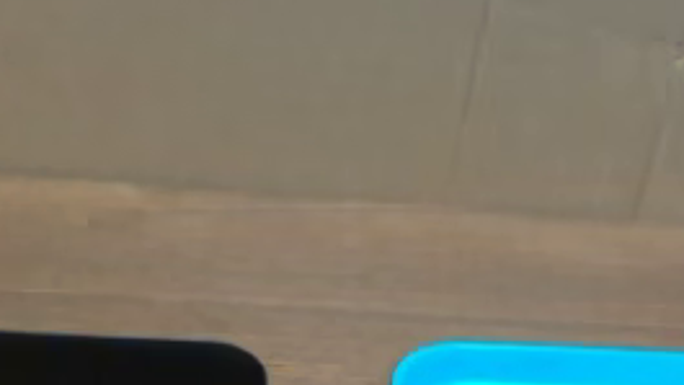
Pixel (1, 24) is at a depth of 565 mm.
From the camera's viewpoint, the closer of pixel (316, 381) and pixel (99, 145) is pixel (316, 381).
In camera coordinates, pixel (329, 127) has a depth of 617 mm.
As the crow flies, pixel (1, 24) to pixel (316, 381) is 337 mm.
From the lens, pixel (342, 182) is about 633 mm away.
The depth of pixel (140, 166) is 612 mm.
